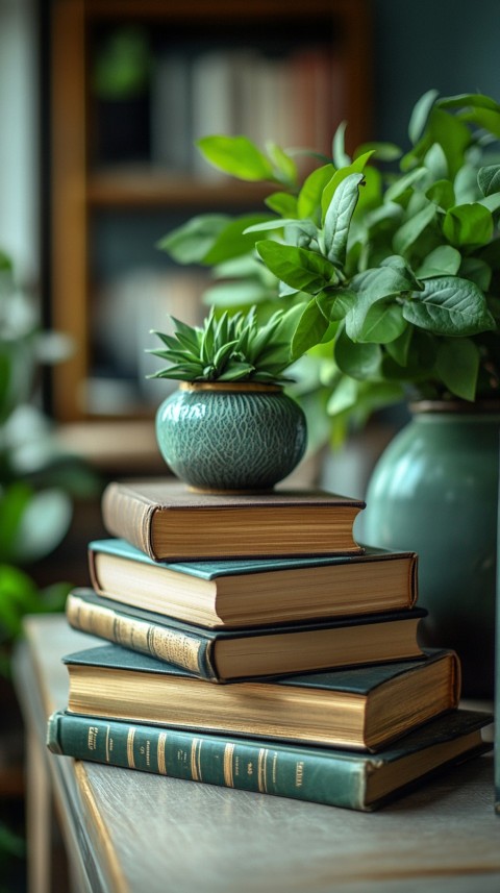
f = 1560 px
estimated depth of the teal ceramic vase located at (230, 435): 0.937 metres
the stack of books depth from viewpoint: 0.876 metres
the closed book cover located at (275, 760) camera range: 0.848 metres
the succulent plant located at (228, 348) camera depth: 0.941 metres
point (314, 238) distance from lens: 0.938 metres
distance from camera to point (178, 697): 0.899 metres
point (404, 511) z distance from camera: 1.041 metres
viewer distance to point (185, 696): 0.896 metres
